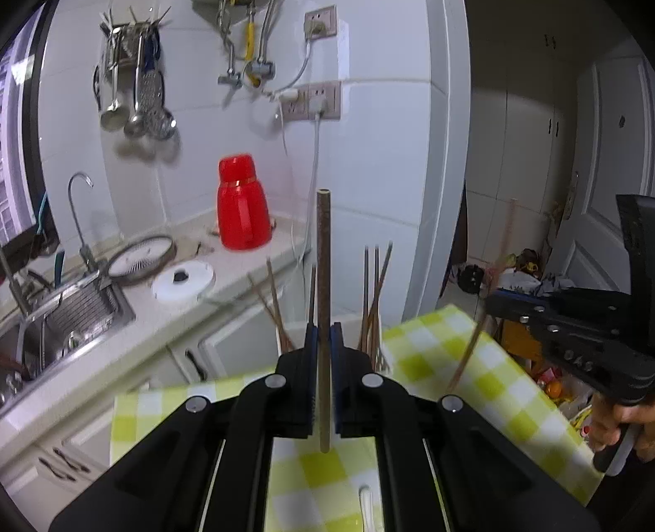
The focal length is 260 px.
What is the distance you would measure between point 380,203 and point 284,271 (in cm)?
30.3

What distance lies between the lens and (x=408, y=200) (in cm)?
50.1

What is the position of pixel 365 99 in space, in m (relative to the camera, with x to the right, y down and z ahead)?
(0.080, -0.343, 0.446)

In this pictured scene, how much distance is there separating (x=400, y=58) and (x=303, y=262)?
0.600 metres

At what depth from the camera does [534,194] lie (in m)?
1.552

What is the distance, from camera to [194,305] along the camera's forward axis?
453 millimetres

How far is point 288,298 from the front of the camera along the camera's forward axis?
74.7 cm

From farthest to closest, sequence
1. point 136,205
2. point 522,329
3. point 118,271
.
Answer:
point 522,329 > point 136,205 > point 118,271

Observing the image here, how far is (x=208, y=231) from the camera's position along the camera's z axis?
71.3 cm

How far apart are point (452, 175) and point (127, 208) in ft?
3.145

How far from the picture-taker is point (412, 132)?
42.8 cm

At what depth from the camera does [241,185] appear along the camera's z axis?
1.866 feet

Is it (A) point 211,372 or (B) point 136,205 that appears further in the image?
(B) point 136,205

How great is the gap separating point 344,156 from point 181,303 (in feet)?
1.522

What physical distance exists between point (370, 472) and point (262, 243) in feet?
1.852

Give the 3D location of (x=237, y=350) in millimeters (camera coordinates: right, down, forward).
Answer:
(-236, 221, 622)

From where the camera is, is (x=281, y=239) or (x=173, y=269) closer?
(x=173, y=269)

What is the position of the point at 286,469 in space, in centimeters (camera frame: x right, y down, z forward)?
(-5.8, 29.2, 28.2)

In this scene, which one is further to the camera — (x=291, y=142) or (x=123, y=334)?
(x=291, y=142)

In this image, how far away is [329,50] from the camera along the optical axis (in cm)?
42.5

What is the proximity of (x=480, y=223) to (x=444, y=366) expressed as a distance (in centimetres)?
199.0

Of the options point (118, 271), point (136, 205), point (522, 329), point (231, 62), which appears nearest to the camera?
point (118, 271)

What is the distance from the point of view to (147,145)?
58.3 centimetres
